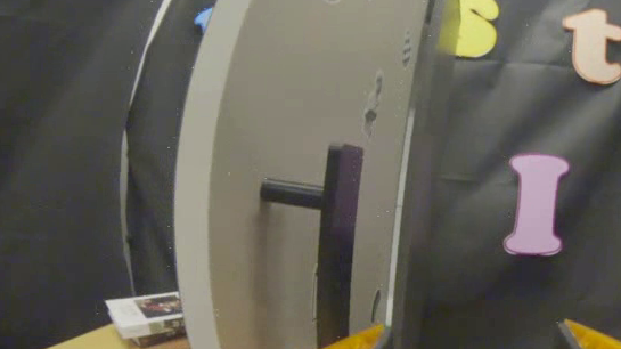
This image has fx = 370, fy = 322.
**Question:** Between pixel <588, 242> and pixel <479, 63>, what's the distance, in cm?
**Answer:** About 60.4 cm

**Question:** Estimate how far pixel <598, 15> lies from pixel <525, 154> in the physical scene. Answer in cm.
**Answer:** About 52.5 cm

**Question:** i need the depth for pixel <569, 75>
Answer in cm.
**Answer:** About 75.2 cm

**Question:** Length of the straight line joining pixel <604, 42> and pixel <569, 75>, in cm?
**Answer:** About 16.7 cm

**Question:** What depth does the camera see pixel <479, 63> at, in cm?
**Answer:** About 84.3 cm

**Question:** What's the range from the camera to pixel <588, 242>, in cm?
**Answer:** About 71.3 cm

